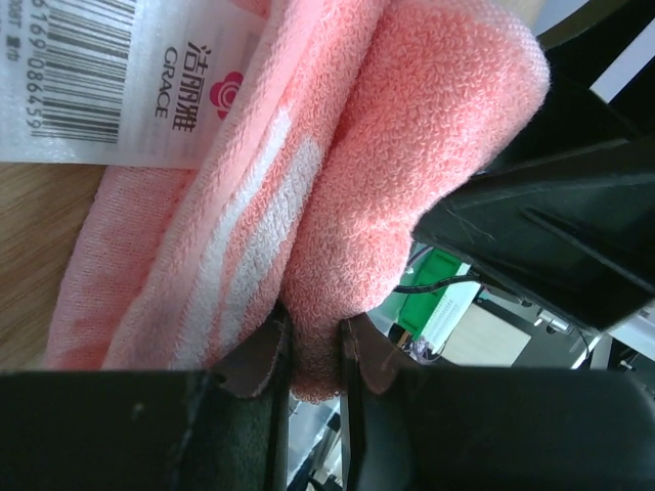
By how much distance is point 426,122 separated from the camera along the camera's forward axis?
94 mm

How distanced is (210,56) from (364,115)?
0.040 m

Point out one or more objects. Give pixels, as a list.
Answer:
- white barcode label (97,77)

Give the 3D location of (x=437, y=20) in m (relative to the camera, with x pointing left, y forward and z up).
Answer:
(-0.025, 0.090, 0.051)

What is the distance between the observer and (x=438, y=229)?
0.135 meters

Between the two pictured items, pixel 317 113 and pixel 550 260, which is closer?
pixel 317 113

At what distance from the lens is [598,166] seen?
100 mm

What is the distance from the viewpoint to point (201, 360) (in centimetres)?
10.3

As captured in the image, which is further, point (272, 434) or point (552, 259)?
point (552, 259)

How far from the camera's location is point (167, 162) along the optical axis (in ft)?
0.294

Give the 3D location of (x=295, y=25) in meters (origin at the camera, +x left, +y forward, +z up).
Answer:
(0.007, 0.089, 0.050)

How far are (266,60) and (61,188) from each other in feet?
0.165

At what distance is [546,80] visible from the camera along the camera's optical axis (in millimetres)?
98

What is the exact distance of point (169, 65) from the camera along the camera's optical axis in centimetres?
7.6

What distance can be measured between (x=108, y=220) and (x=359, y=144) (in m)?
0.062

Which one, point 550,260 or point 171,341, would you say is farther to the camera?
point 550,260

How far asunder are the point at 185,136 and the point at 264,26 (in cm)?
3.2

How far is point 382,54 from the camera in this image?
0.327 feet
